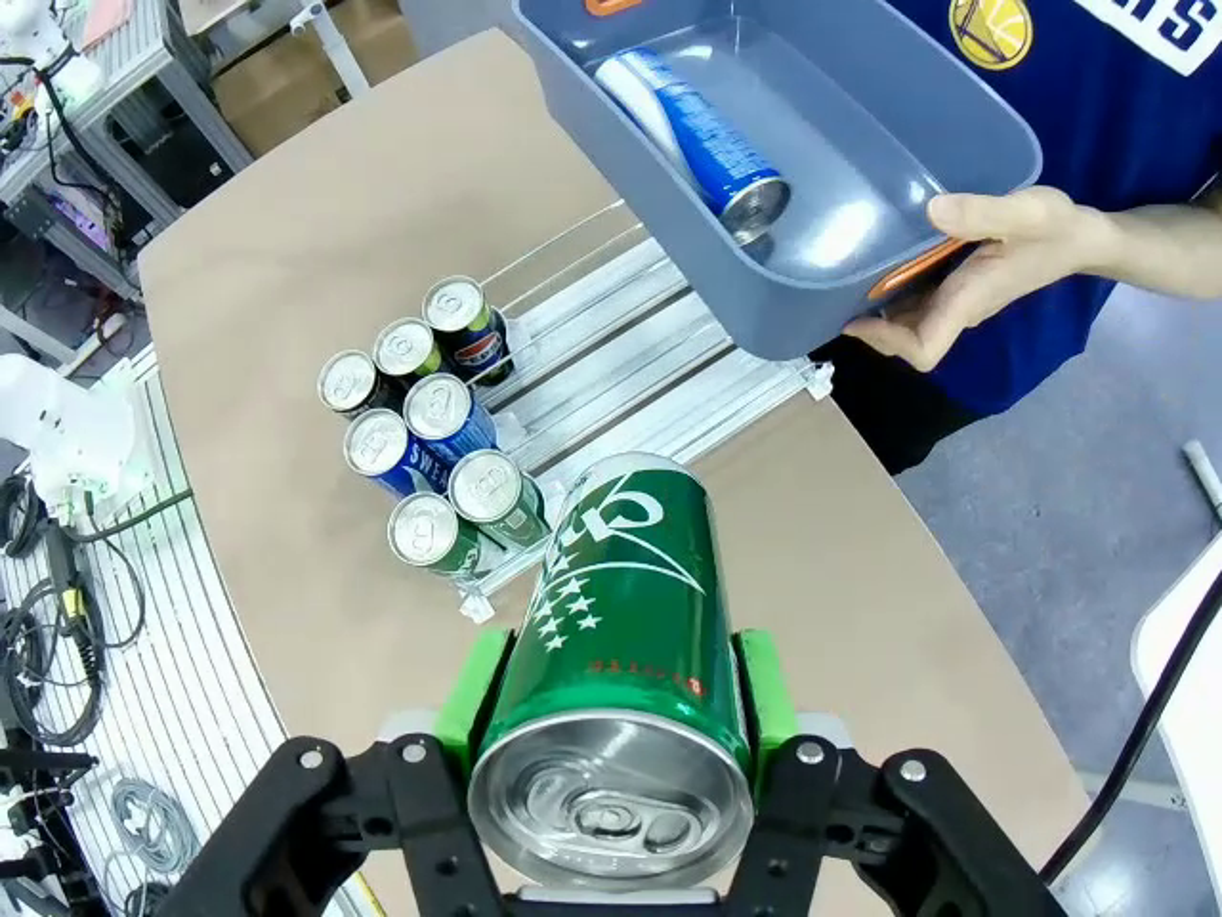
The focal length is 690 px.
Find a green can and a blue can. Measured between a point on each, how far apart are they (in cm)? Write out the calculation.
Green can: pixel (608, 778), depth ≈ 10.0 cm
Blue can: pixel (443, 411), depth ≈ 48.6 cm
Difference in the image plane ≈ 15.1 cm
Depth difference = 48.6 − 10.0 = 38.6 cm
Straight-line distance = √(difference in the image plane² + depth difference²) = √(15.1² + 38.6²) = 41.4 cm
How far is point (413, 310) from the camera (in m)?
0.678
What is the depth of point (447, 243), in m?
0.697
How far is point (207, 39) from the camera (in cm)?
175.1
